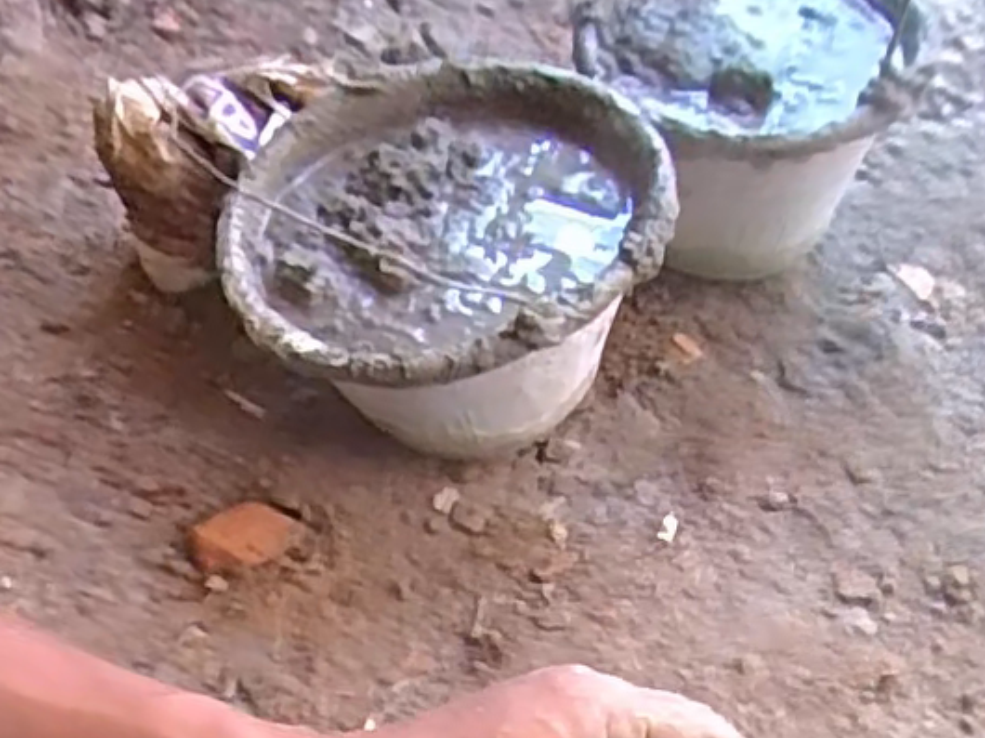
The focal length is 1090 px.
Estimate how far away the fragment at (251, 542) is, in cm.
63.2
